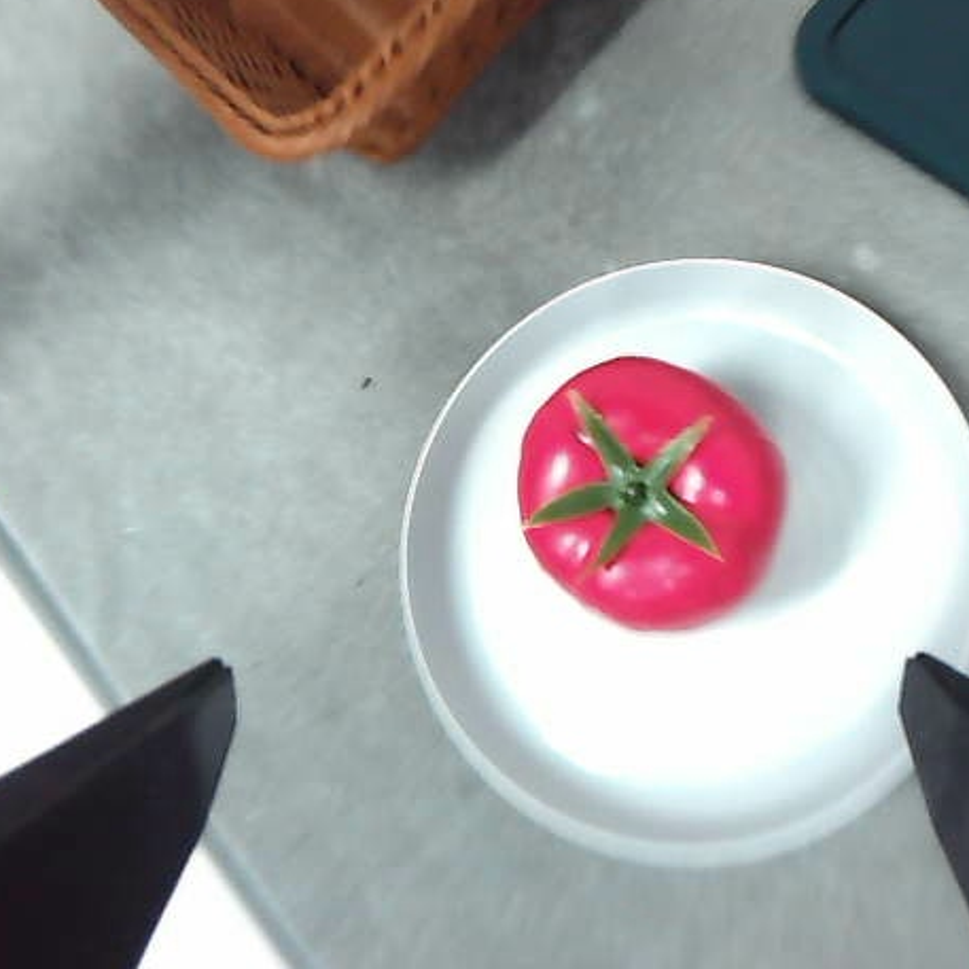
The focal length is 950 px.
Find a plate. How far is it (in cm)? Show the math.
Location: (827, 715)
Endpoints: (531, 816), (859, 304)
Size in pixels = √((859 - 531)² + (816 - 304)²) = 608 px
Real size ≈ 18.8 cm
Distance from the camera = focal length × real size / size in pixels = 950 × 18.8 / 608 = 29.4 cm
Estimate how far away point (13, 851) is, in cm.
8.1
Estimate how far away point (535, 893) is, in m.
0.301
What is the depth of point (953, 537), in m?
0.280
